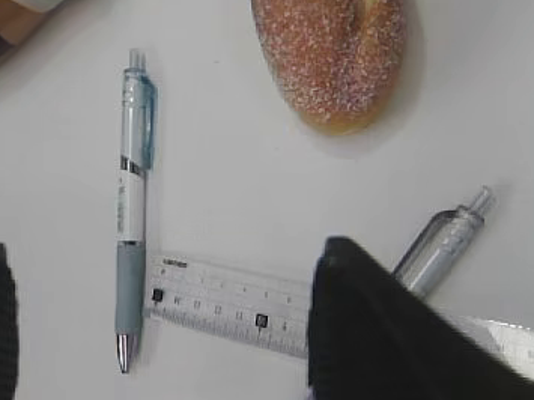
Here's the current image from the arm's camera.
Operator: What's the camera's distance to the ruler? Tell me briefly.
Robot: 315 millimeters, roughly.
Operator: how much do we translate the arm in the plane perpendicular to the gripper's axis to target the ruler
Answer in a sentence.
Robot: That's 39 millimeters right and 135 millimeters down.
